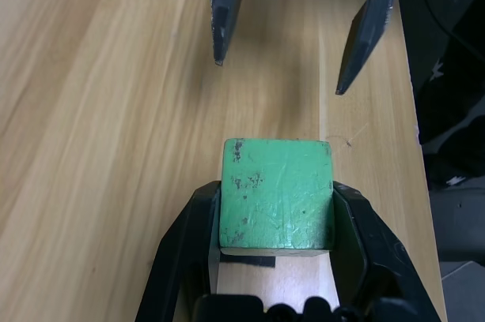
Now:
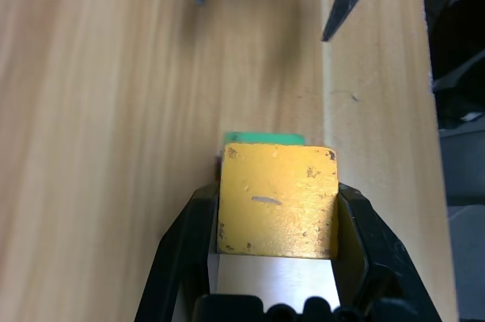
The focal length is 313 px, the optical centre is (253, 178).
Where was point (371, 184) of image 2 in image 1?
hidden
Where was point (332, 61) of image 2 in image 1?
[328, 110]
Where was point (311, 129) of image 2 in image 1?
hidden
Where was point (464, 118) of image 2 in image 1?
[448, 182]
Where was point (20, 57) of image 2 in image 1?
[38, 85]
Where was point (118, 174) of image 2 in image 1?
[116, 198]
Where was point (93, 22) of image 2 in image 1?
[111, 60]
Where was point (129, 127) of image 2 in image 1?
[132, 154]
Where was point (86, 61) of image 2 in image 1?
[99, 93]
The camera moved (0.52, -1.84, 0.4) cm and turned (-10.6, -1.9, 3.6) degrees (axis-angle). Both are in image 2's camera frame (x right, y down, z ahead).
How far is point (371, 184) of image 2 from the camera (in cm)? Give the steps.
Match in image 1: hidden, so can't triangulate
Estimated depth ≈ 22.7 cm
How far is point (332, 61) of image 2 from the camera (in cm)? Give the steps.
Match in image 1: (328, 110)
Lens distortion: small
Without the rotation = (328, 110) rotated by (10.6, 1.9, -3.6) degrees = (337, 40)
Disparity in y = 40 - 61 = -21 px
Pixels from centre = 40 - 178 = -138 px
Depth = (focal length × move down - pixels from centre × move ahead) / disparity = (313 × (-1.84) - (-138) × 0.4) / (-21) = (-575.92 - (-55.2)) / (-21) = -520.72 / (-21) = 24.8 cm
